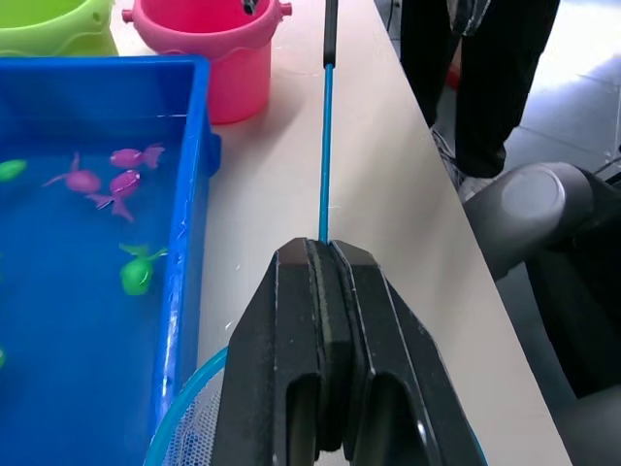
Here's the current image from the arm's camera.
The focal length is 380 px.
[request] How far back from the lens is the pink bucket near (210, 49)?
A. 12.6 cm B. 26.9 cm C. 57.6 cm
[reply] B
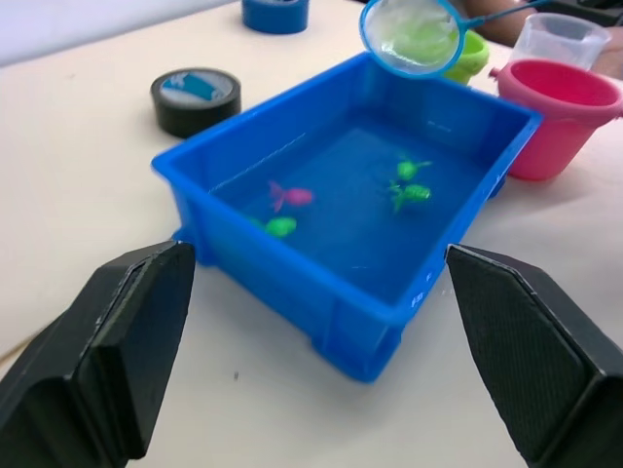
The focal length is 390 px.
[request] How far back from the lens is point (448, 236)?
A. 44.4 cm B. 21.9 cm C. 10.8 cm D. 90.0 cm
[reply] B
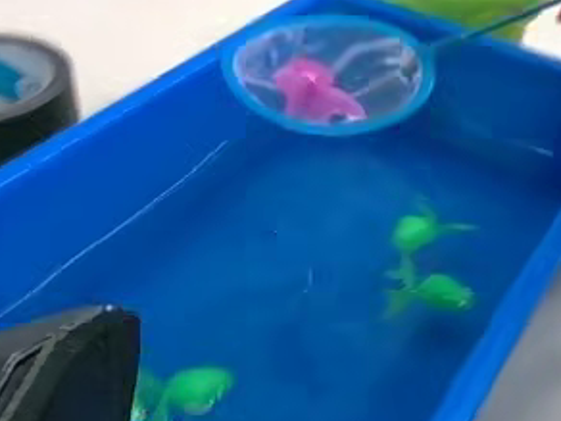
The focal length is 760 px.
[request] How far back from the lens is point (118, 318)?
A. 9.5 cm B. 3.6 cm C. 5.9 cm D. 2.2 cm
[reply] A
